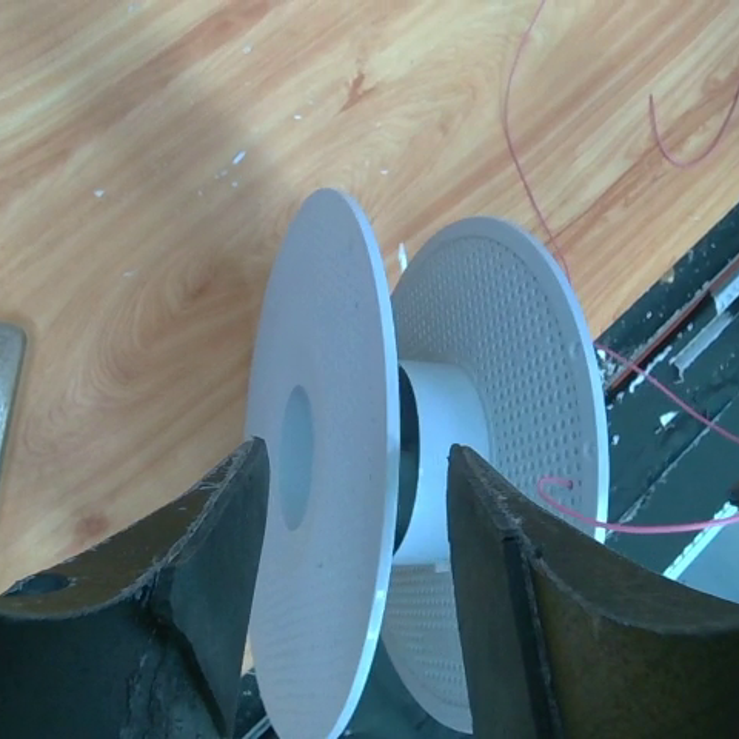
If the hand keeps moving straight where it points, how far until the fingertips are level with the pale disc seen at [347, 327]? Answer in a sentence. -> In the gripper's forward direction, the gap from the tips to the pale disc seen at [347, 327] measures 0.050 m.
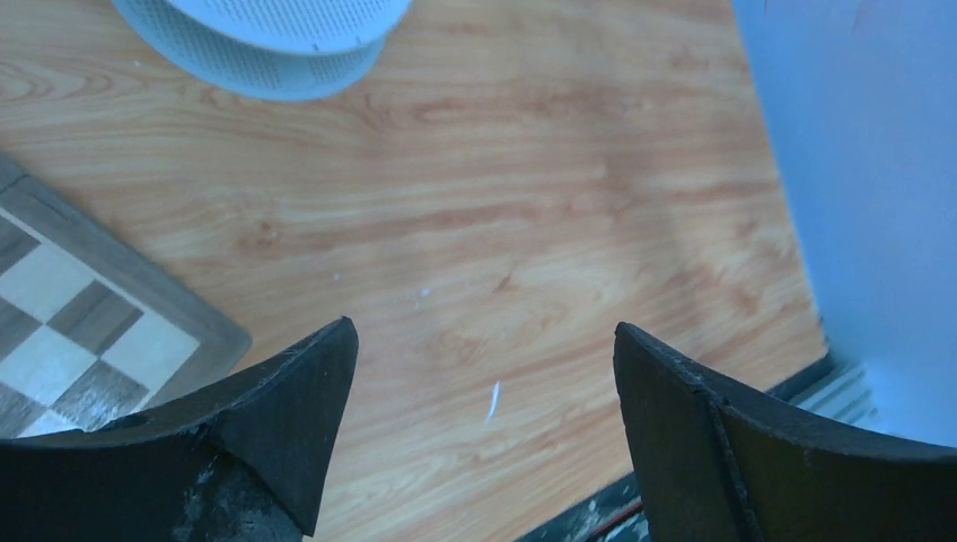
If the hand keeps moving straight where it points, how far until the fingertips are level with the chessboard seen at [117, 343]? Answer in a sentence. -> In the gripper's forward direction, the gap from the tips to the chessboard seen at [117, 343] measures 0.054 m.
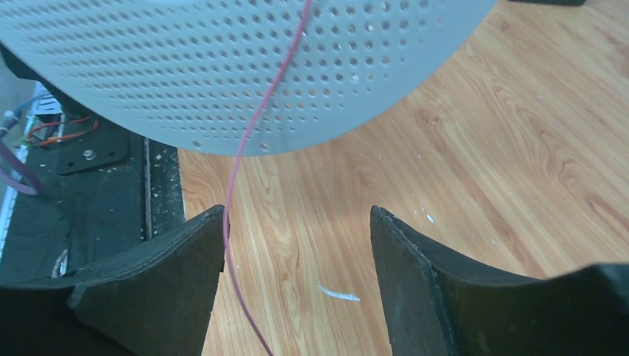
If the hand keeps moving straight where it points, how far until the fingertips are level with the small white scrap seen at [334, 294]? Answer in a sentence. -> In the gripper's forward direction, the gap from the tips to the small white scrap seen at [334, 294] measures 0.007 m.
